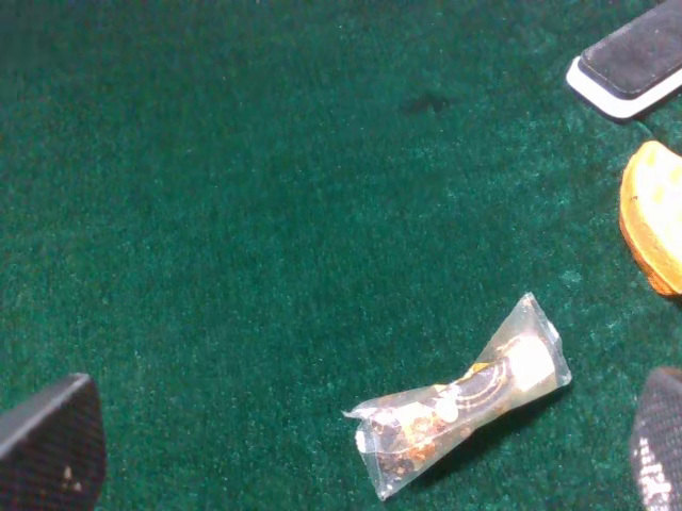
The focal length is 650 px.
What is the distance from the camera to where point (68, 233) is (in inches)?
17.28

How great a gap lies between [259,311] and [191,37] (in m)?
0.268

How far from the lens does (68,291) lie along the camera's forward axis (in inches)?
16.34

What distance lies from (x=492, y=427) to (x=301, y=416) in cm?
10.9

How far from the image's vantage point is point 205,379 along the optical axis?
384 mm

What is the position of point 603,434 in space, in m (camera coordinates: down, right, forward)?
(0.103, 0.148, 0.369)

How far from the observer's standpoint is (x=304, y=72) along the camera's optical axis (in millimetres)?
525

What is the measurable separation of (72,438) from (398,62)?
47.8cm

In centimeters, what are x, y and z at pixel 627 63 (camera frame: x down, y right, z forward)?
(-14.4, 21.9, 50.1)

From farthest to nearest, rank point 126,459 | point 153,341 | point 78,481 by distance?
point 153,341
point 126,459
point 78,481

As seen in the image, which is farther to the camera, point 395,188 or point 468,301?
point 395,188

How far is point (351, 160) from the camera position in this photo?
476mm

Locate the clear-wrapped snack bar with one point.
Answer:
(457, 399)

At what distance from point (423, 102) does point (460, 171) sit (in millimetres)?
73

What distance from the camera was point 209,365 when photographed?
1.275 feet

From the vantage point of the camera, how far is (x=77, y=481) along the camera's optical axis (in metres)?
0.102

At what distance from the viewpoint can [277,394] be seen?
1.244ft

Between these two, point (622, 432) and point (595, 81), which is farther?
point (595, 81)
